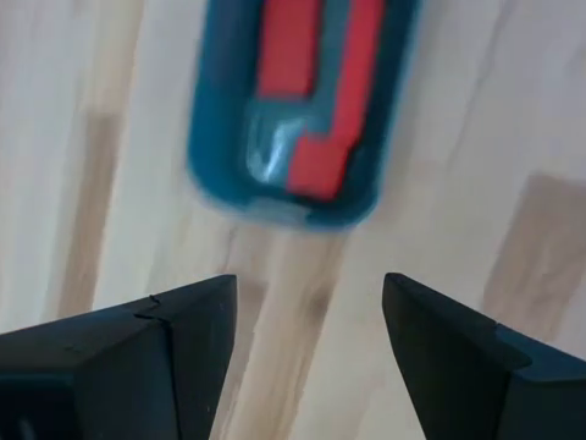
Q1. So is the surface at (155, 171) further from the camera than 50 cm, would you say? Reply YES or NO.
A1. NO.

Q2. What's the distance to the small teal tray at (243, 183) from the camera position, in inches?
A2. 9.7 in.

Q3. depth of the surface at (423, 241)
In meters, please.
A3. 0.250 m.

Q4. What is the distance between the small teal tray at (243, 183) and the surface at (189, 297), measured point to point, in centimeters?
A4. 16.4 cm.

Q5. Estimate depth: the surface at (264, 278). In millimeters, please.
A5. 273 mm.

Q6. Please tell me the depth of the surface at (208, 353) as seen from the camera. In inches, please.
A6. 3.1 in.

